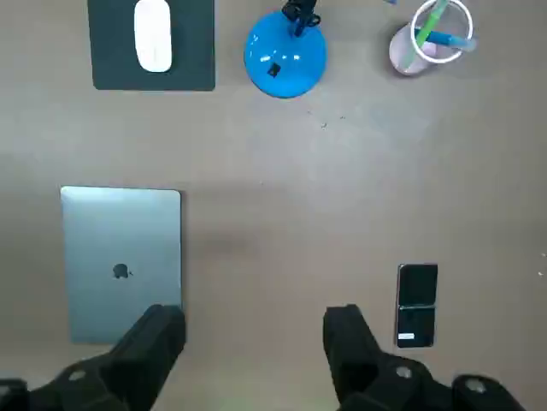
[INFO] point column 490, row 360 or point column 255, row 14 in front: point column 255, row 14
[INFO] point column 490, row 360 to point column 39, row 187 straight line (millimeters): 921
[INFO] camera depth of point column 39, row 187 (millimeters): 585
[INFO] lens-to-point column 22, row 134 distance (millimeters): 571
[INFO] 3D distance between point column 509, row 207 and point column 272, row 293 (millimeters): 471
[INFO] depth at point column 386, row 268 (millimeters): 622
[INFO] point column 509, row 207 range from camera (millimeters): 610
[INFO] measured depth of point column 272, row 293 (millimeters): 624
